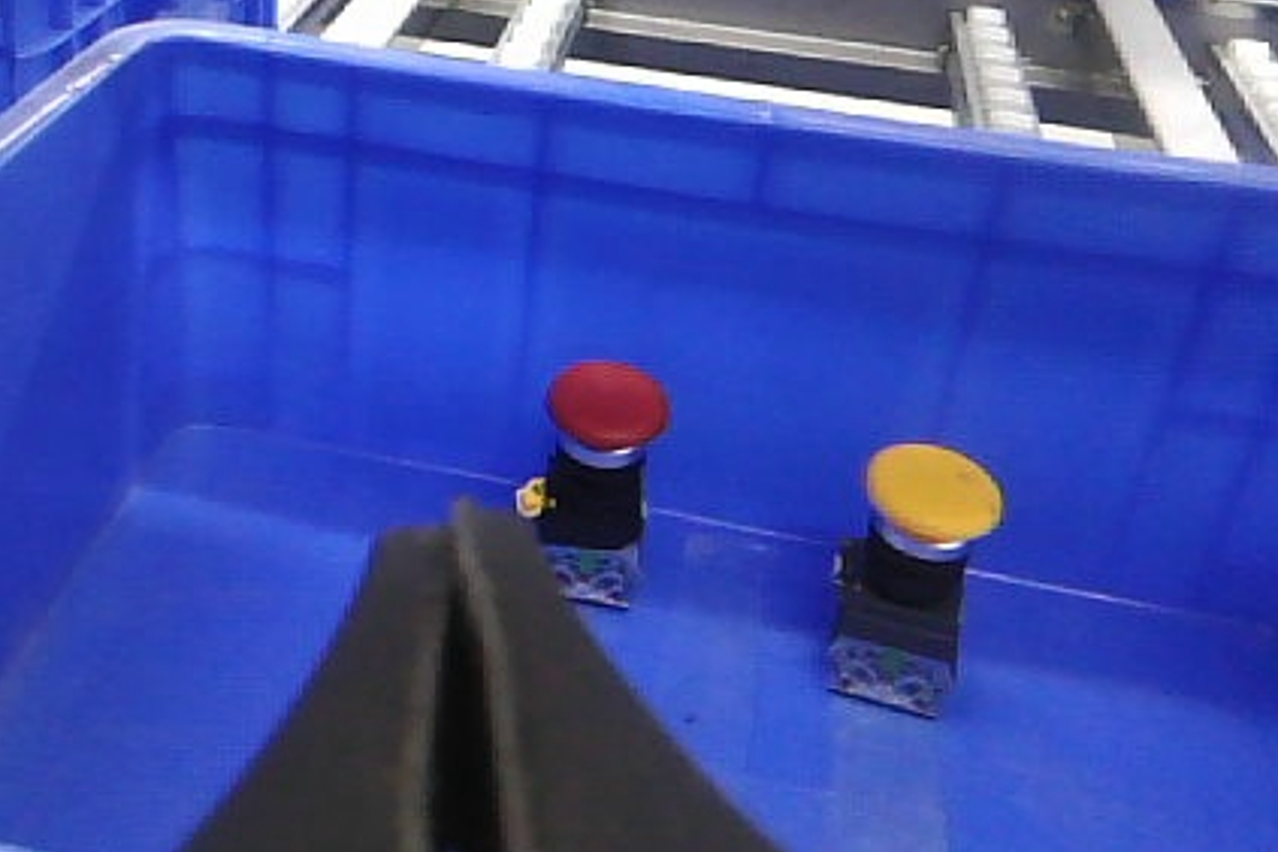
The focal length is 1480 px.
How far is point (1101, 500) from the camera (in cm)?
47.1
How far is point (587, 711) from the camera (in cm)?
8.5
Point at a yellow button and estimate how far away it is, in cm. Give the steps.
Location: (935, 493)
Edges: (868, 493), (1001, 493)
Size in the image = 1001 − 868 = 133 px
True size ≈ 3.7 cm
Depth = focal length × true size / size in the image = 1480 × 3.7 / 133 = 41.2 cm
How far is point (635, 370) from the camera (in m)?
0.461
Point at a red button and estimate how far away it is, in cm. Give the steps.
Location: (611, 409)
Edges: (548, 406), (669, 406)
Size in the image = 669 − 548 = 121 px
True size ≈ 3.7 cm
Depth = focal length × true size / size in the image = 1480 × 3.7 / 121 = 45.3 cm
